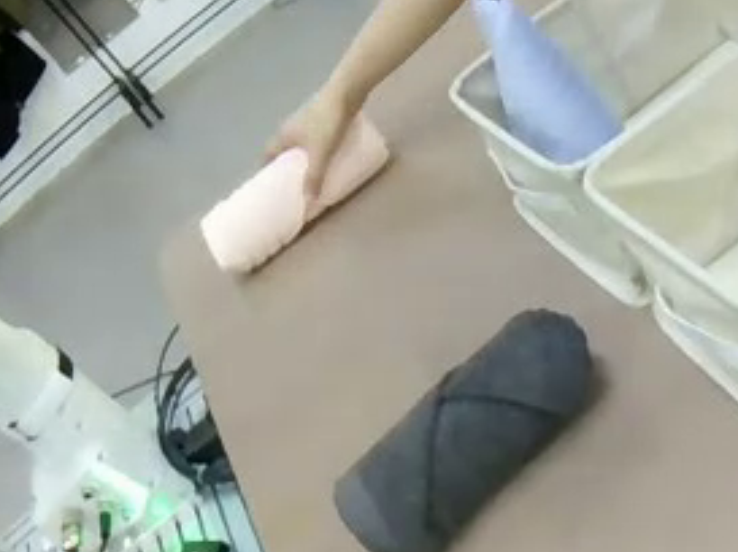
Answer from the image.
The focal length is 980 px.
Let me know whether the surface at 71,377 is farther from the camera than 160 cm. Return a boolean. False
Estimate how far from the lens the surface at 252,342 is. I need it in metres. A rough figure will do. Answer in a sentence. The range from the camera to the surface at 252,342 is 0.99 m.
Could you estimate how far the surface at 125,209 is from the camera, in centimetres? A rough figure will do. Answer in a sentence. From the lens, the surface at 125,209 is about 381 cm away.
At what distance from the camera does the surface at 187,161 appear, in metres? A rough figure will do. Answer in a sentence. From the viewpoint of this photo, the surface at 187,161 is 3.79 m away.
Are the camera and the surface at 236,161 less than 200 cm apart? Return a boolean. False
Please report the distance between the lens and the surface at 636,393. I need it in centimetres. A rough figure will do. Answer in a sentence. Relative to the camera, the surface at 636,393 sits at a depth of 67 cm.
